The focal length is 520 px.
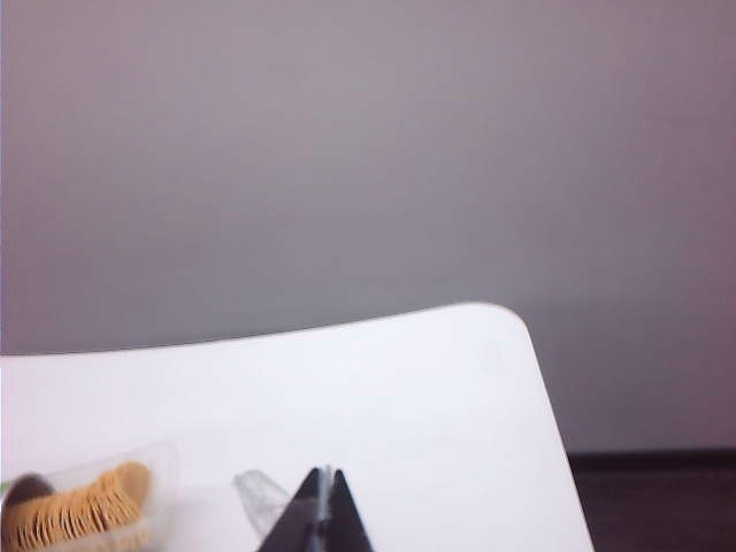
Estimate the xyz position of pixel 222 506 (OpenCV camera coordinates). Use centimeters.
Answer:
(-10.5, 16.0, 36.1)

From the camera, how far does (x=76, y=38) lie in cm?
68.8

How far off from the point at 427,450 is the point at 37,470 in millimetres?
307

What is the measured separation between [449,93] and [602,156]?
9.23 inches

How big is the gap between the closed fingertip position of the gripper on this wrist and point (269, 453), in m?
0.322

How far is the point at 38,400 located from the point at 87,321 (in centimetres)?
55.4

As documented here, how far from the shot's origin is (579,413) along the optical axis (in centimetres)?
105.1

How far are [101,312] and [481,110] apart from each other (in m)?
0.760

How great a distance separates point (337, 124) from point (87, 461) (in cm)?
50.9

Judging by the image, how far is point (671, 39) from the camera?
64.3 cm

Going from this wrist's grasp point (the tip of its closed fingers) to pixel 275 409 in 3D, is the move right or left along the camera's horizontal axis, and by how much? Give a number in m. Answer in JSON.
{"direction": "left", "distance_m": 0.073}

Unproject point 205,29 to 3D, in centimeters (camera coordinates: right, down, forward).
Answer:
(-21.6, -31.2, 67.0)

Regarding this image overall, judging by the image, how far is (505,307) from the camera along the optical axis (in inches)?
35.40

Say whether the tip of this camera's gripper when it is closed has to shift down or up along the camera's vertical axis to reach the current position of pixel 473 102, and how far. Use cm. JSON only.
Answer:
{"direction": "up", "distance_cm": 26.7}

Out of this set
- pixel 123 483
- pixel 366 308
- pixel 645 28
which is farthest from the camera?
pixel 366 308

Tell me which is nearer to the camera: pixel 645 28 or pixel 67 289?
pixel 645 28

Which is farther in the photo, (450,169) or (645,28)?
(450,169)

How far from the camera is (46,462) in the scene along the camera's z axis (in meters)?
0.419

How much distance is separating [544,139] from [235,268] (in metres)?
0.530

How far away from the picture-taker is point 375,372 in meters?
0.452

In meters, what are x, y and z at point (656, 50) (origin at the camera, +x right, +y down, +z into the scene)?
(0.349, -0.278, 0.651)

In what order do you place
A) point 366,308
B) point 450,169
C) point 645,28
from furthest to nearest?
point 366,308 > point 450,169 > point 645,28

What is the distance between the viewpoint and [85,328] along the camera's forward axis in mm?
1002

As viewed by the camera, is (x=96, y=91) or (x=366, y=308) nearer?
(x=96, y=91)

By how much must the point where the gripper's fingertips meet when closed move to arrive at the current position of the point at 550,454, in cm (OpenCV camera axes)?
(12.7, 8.5, 25.9)

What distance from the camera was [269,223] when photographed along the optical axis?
0.832m

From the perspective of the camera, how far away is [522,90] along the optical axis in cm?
69.0
